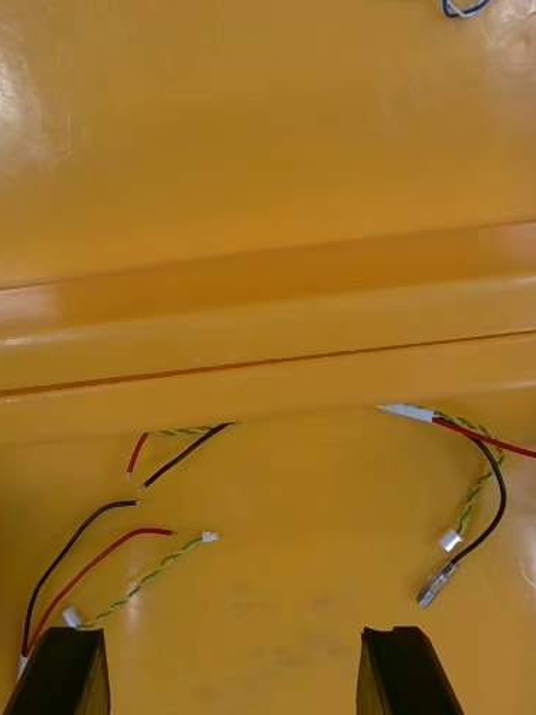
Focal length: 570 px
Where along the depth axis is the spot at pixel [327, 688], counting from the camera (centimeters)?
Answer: 25.9 cm
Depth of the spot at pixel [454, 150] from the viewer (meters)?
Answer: 0.193 m
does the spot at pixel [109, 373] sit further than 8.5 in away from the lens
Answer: no
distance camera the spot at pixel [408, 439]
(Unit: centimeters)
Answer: 22.3 cm
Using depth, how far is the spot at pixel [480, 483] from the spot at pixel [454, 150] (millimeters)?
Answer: 125 mm
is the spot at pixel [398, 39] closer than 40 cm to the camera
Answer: yes
